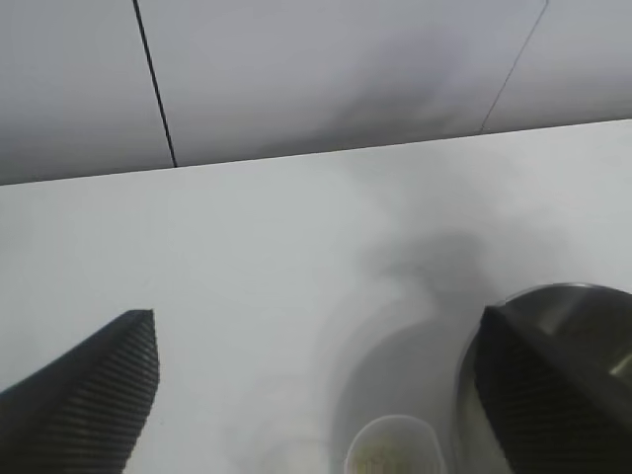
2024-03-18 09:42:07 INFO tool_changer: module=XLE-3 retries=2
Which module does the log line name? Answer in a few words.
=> XLE-3
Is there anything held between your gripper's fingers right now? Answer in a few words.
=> Nothing that I can see.
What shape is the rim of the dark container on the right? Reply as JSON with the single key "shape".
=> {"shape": "round"}
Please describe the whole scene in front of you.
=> I'm looking at a plain, pale surface with a light grey panelled backdrop behind it. A dark, round, open container is partly in view at the lower right, with a smaller light-coloured round item beside it at the bottom edge. Two dark, blurry gripper fingers reach in from the lower corners.
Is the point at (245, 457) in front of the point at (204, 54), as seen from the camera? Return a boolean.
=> true
